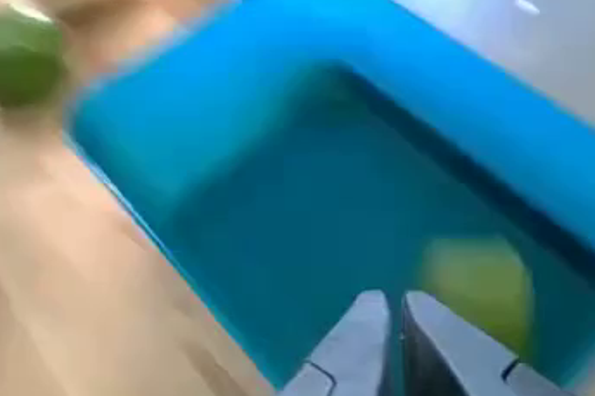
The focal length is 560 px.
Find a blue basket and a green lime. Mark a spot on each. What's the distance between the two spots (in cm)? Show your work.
Blue basket: pixel (313, 140), depth ≈ 26.6 cm
Green lime: pixel (11, 44), depth ≈ 26.9 cm
Offset across the image ≈ 15.4 cm
Depth offset = 26.9 − 26.6 = 0.3 cm
Straight-line distance = √(offset across the image² + depth offset²) = √(15.4² + 0.3²) = 15.4 cm
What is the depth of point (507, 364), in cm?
7.4
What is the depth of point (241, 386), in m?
0.21
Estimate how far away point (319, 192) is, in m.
0.25
